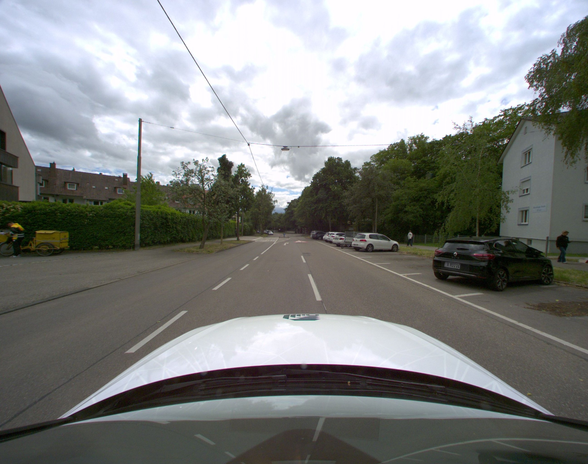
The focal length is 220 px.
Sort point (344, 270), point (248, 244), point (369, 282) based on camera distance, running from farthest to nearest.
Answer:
point (248, 244)
point (344, 270)
point (369, 282)

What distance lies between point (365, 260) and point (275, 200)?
6436 cm

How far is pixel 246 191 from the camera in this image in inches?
1090

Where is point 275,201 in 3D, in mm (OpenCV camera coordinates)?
(-7517, -9876, 74250)

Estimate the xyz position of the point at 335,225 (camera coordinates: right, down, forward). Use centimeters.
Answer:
(1196, -176, 7023)

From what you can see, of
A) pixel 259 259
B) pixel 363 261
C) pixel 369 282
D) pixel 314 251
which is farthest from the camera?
pixel 314 251

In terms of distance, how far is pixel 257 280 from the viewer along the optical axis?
22.6 feet

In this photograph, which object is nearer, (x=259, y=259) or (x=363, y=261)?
(x=363, y=261)

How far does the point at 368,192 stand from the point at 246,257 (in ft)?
58.6

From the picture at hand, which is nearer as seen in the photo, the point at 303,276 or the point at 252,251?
the point at 303,276

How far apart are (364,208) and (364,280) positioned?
64.8 ft

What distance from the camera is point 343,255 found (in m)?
14.2

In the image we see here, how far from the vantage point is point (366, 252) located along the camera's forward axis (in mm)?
16319

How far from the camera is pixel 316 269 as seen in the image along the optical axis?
8.61 meters

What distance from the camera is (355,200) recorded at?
26.4m

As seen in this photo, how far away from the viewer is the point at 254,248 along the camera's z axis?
1963cm

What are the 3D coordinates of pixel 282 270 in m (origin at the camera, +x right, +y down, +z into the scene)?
(-0.62, 1.54, 8.69)

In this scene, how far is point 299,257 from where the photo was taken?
505 inches

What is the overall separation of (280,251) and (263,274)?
8.78 metres

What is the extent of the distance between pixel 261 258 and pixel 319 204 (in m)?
26.8

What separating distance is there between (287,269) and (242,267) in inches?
82.1

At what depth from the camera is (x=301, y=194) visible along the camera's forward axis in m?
64.9

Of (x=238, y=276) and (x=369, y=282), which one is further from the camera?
(x=238, y=276)
